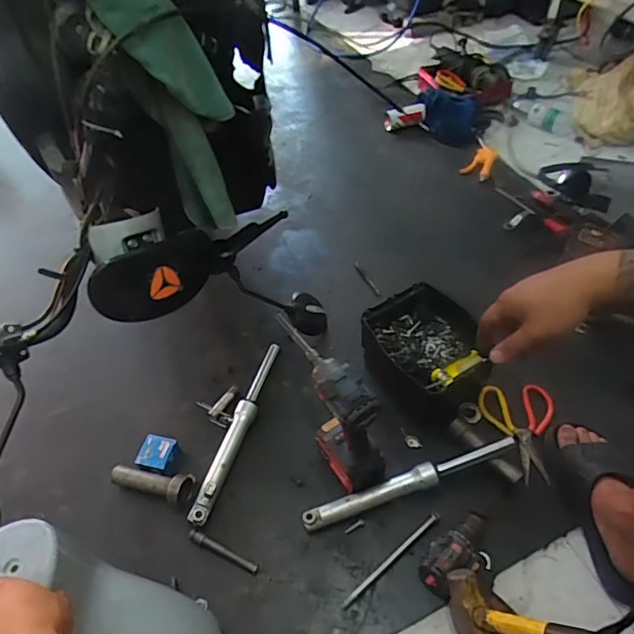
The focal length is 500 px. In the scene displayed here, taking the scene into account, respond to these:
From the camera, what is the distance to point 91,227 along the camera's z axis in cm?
70.0

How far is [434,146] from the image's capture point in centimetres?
166.2

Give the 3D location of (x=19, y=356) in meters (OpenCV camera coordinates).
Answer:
(-0.427, 0.057, 0.714)

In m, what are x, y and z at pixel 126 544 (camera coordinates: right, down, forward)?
(-0.338, 0.403, 0.880)

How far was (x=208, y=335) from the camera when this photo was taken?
3.651 feet

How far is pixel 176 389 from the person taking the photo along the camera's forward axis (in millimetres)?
1036

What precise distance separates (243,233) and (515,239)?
0.744 meters

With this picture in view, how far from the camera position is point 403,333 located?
103.2 centimetres

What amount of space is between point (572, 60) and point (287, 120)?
1.621 meters

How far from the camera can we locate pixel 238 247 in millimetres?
953

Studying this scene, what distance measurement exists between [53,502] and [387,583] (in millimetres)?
630

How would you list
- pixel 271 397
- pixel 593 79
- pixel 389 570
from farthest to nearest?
pixel 593 79
pixel 271 397
pixel 389 570

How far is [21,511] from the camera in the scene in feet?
3.009

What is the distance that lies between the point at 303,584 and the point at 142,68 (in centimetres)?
79.3

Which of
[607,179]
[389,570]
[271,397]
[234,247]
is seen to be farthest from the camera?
[607,179]

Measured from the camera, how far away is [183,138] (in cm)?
73.8

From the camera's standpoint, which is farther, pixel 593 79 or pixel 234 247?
pixel 593 79

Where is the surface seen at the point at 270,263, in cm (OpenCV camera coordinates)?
(-12.0, -13.8, 128.1)

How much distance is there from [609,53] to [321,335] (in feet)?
6.458

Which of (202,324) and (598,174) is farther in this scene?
(598,174)

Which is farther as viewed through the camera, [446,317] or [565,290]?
[446,317]

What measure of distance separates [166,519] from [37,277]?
0.714 metres

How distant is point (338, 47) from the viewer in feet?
7.018
